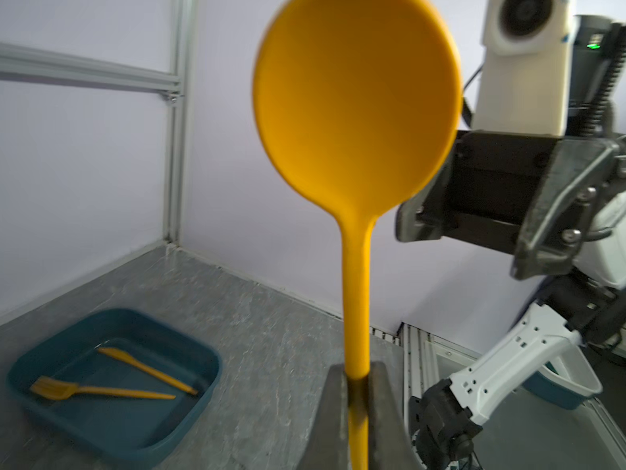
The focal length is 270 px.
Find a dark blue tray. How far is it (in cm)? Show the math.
Position in the image: (131, 434)
Edge pixels: (47, 338), (193, 424)
Apparent size = sqrt((193 - 47)**2 + (424 - 338)**2) = 169 px
Actual size ~ 25.2 cm
Distance = focal length * actual size / apparent size = 270 * 25.2 / 169 = 40.3 cm
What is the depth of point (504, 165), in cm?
15.6
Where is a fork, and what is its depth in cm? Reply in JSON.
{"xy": [54, 389], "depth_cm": 38.8}
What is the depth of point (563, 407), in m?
0.676
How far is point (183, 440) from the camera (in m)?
0.392
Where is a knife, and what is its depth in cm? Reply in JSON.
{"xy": [147, 368], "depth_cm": 45.2}
